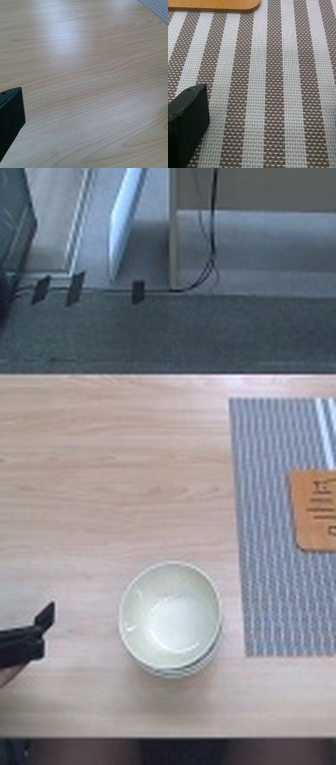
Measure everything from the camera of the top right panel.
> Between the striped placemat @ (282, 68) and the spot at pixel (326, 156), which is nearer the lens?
the spot at pixel (326, 156)
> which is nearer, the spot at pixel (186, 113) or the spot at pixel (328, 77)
The nearer one is the spot at pixel (186, 113).
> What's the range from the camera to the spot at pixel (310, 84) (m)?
Maybe 0.113 m.
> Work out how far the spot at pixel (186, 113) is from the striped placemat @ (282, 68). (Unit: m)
~0.073 m
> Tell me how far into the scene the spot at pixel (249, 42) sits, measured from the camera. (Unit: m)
I'd estimate 0.132 m.
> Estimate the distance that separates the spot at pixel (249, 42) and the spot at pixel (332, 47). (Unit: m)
Looks like 0.062 m.
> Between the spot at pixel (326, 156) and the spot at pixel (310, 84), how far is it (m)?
That's roughly 0.044 m.
